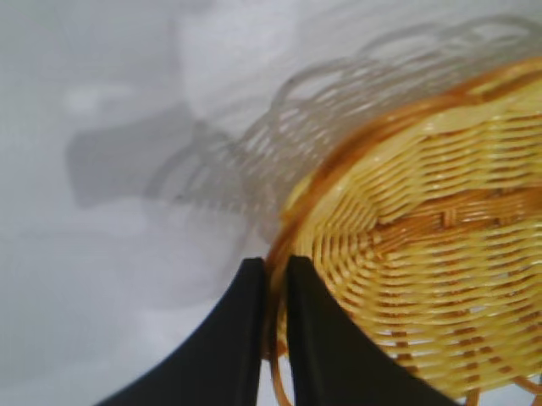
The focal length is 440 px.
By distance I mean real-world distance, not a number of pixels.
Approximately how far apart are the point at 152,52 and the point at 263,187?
0.171ft

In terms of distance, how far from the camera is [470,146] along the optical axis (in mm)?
148

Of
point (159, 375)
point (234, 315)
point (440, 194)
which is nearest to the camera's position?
point (159, 375)

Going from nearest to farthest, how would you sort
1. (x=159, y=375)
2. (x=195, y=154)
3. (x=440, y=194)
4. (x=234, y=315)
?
1. (x=159, y=375)
2. (x=234, y=315)
3. (x=195, y=154)
4. (x=440, y=194)

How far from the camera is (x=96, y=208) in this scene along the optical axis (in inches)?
5.20

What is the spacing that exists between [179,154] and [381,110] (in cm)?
6.5

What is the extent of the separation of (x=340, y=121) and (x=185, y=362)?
9.1 cm

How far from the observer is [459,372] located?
0.166m

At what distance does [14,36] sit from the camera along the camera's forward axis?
110 millimetres

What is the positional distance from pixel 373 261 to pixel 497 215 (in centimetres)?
5.0

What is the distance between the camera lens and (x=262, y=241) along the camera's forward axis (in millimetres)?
150

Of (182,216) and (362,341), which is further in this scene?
(182,216)

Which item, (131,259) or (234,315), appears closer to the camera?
(234,315)

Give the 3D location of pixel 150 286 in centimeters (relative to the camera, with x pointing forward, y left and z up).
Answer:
(14.7, 4.2, -3.2)

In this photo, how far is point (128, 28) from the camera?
0.115 meters

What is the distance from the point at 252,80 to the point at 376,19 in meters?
0.040

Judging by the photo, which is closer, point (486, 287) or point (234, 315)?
point (234, 315)

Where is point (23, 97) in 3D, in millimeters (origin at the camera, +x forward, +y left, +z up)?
(116, 67, 25)

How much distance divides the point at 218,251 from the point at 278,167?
35 mm

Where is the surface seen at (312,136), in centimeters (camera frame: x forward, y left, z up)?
(13.9, -1.1, 1.8)

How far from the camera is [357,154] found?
0.138 metres

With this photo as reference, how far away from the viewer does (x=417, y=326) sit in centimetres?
16.3

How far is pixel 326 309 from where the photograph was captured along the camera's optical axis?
9.2 centimetres
